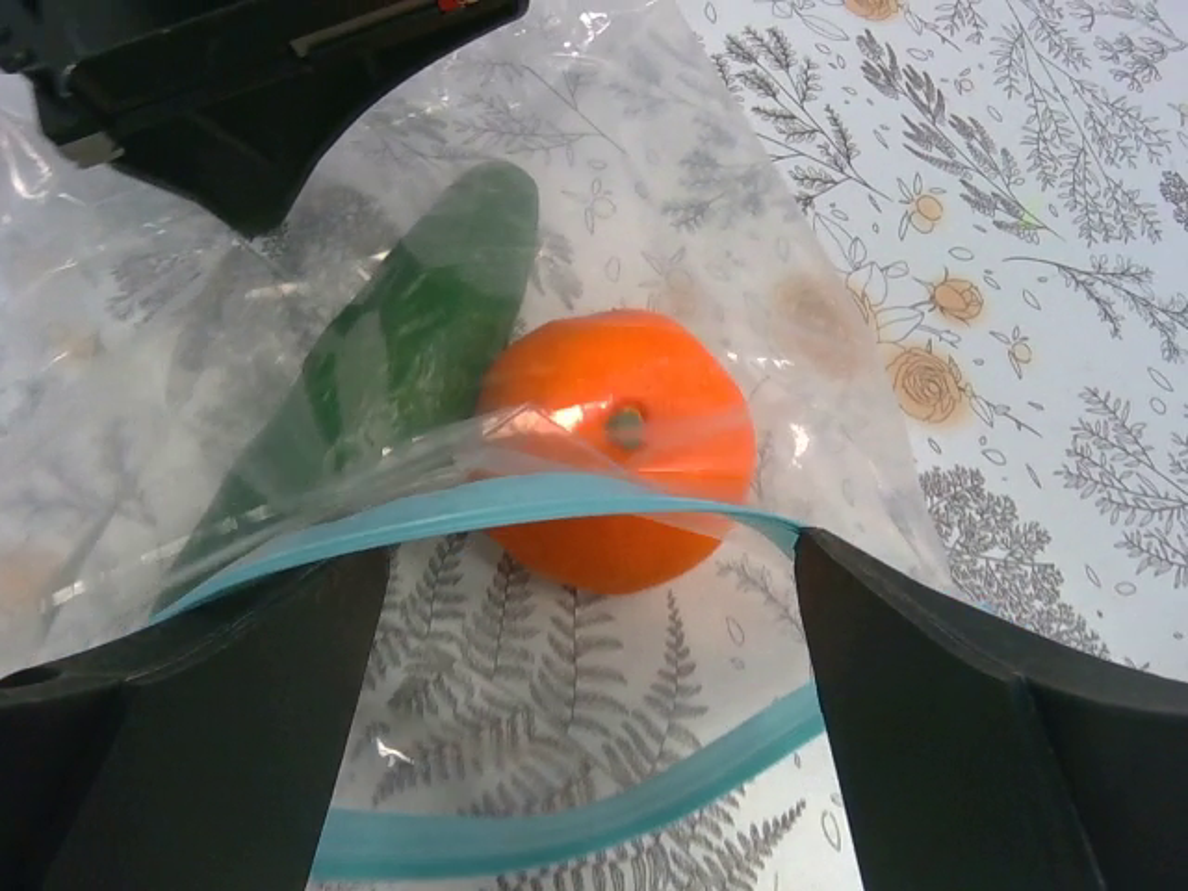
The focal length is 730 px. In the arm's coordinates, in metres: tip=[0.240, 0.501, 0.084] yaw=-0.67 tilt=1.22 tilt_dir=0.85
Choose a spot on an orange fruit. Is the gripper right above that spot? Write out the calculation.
Orange fruit: at (633, 398)
Spot straight below the gripper: (561, 587)
Error right in the picture: about 0.014 m
Error up in the picture: about 0.043 m
Picture right, in the arm's axes = (cos(yaw), sin(yaw)) = (cos(-0.67), sin(-0.67)) = (0.784, -0.621)
Picture up, in the arm's axes = (-sin(yaw), cos(yaw)) = (0.621, 0.784)
Move = error right * picture right + error up * picture up = 0.014 * (0.784, -0.621) + 0.043 * (0.621, 0.784) = (0.038, 0.025) m
Goal = tip + move = (0.240, 0.501) + (0.038, 0.025) = (0.278, 0.526) m
Length of the move = sqrt(0.038^2 + 0.025^2) = 0.045 m
Lined up (within 0.02 m)? 0.045 >= 0.02, so no
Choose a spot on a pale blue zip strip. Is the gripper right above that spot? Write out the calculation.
Pale blue zip strip: at (374, 845)
Spot straight below the gripper: (561, 587)
Error right in the picture: about -0.045 m
Error up in the picture: about -0.064 m
Picture right, in the arm's axes = (cos(yaw), sin(yaw)) = (cos(-0.67), sin(-0.67)) = (0.784, -0.621)
Picture up, in the arm's axes = (-sin(yaw), cos(yaw)) = (0.621, 0.784)
Move = error right * picture right + error up * picture up = -0.045 * (0.784, -0.621) + (-0.064) * (0.621, 0.784) = (-0.075, -0.022) m
Goal = tip + move = (0.240, 0.501) + (-0.075, -0.022) = (0.165, 0.479) m
Length of the move = sqrt((-0.075)^2 + (-0.022)^2) = 0.078 m
Lined up (within 0.02 m)? 0.078 >= 0.02, so no
